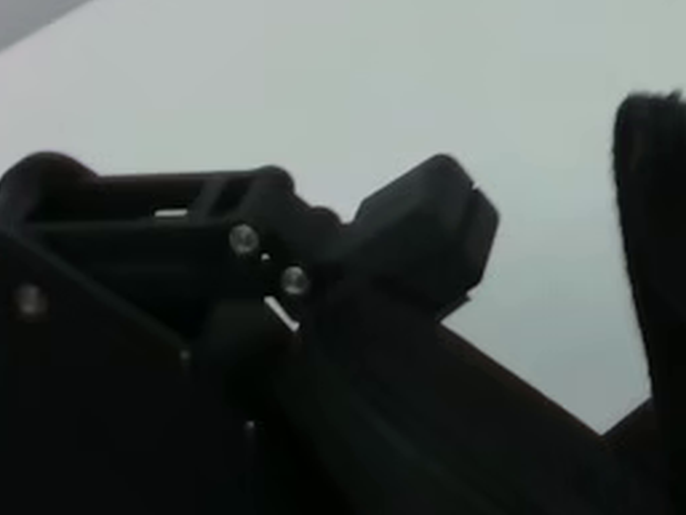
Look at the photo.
(1) Say whether the surface at (364, 236) sits closer to the lens than the surface at (46, 65) does.
Solution: yep
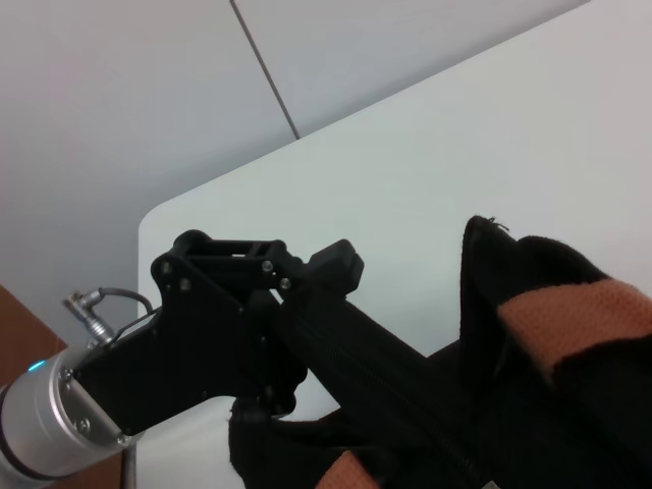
(2) Say whether the surface at (120, 365) sits closer to the lens than the surface at (143, 220) does.
Solution: yep
